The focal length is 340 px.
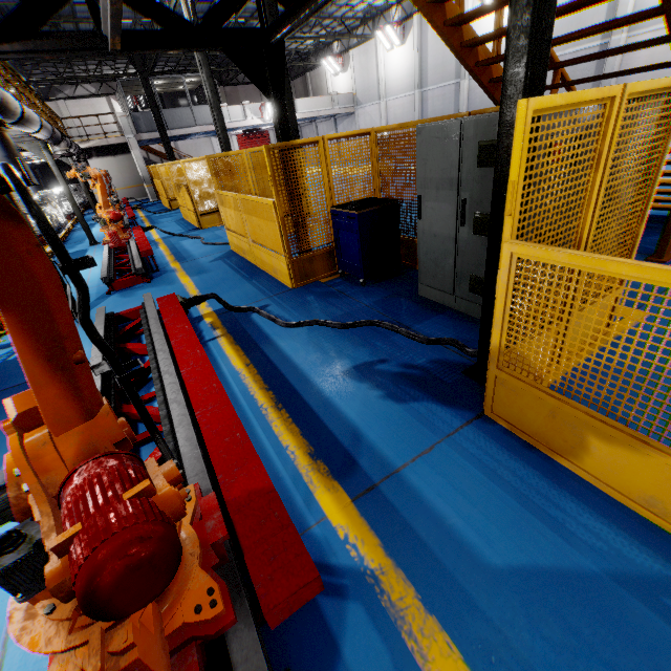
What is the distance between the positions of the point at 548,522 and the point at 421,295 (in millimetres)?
3410

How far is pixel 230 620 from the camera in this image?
4.94ft

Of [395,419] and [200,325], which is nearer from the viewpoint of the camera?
[395,419]

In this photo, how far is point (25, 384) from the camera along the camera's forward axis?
4.43 m

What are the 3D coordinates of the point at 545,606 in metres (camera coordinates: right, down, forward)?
(1.09, 1.40, 1.74)

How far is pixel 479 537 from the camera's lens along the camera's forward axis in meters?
2.06

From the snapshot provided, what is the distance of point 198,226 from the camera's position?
492 inches

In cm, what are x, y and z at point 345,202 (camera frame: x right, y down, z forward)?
(17, -225, 569)

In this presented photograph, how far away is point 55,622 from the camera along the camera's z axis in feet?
4.28

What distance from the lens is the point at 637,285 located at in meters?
4.39

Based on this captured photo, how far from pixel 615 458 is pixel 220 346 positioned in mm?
4176

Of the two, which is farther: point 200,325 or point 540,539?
point 200,325

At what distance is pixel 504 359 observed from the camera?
2697 mm

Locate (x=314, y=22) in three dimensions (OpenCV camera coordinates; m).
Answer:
(-1.51, -21.96, 23.55)

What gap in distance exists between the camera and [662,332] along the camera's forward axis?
3500mm

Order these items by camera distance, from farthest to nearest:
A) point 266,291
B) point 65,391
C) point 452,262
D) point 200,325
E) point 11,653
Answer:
point 266,291 → point 200,325 → point 452,262 → point 11,653 → point 65,391

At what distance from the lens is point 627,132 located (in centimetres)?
254

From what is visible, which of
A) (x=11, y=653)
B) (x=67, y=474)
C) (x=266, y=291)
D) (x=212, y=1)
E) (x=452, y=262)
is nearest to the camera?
(x=67, y=474)

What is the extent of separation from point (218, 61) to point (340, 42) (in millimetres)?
10719

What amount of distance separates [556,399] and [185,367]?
2.97 metres

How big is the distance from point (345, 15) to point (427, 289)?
1095 inches

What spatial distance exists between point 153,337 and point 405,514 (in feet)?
11.8

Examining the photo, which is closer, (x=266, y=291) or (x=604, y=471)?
(x=604, y=471)
